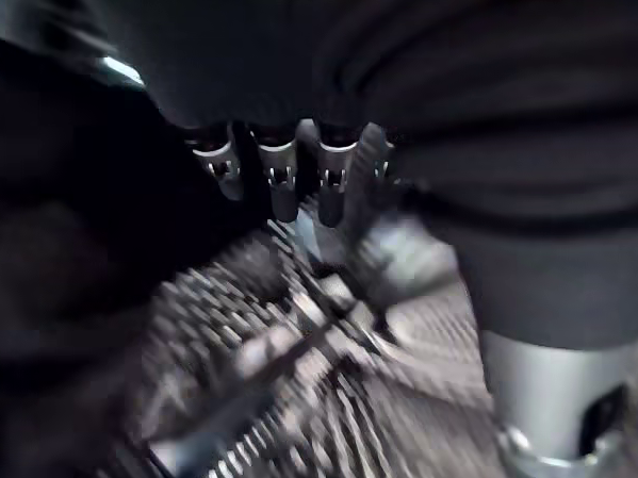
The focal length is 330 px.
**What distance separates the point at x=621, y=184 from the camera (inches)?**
2.0in

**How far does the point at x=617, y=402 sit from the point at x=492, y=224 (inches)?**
2.2in

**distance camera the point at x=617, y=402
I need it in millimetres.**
76mm

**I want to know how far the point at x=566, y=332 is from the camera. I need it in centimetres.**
7.1cm

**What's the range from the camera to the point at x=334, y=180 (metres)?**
0.143m

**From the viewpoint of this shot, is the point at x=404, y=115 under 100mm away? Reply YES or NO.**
YES

